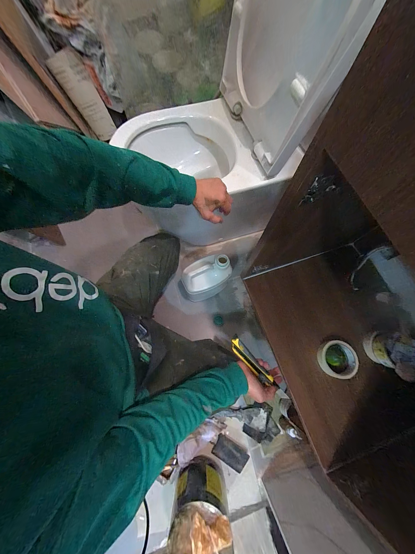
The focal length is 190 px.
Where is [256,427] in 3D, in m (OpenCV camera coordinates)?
(0.178, 0.543, 0.693)

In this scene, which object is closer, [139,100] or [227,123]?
[227,123]

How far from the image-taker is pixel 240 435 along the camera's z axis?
0.686 meters

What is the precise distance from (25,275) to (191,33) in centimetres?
148.9

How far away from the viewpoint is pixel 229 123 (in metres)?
0.646

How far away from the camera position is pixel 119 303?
21.91 inches

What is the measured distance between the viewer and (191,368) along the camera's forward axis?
551 mm

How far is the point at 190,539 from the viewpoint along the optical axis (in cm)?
42.7

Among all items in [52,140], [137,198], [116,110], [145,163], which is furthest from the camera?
[116,110]

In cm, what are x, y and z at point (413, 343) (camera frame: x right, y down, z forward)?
(50.8, 16.5, 47.3)

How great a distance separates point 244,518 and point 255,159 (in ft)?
3.723

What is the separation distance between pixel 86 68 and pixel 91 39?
0.182 m

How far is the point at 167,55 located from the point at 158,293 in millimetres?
1496

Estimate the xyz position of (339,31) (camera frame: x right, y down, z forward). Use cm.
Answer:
(21.2, -39.3, 30.7)

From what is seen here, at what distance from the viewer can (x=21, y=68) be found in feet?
2.359

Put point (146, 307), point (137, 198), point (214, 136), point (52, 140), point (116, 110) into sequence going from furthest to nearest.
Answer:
point (116, 110) → point (214, 136) → point (146, 307) → point (137, 198) → point (52, 140)

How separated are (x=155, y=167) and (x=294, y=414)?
35.49 inches

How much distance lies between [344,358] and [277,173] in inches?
20.89

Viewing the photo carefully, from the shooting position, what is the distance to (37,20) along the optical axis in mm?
811

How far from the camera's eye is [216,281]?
26.23 inches

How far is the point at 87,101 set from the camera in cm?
92.1

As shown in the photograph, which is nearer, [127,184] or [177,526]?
[127,184]

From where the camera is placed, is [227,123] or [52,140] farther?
[227,123]
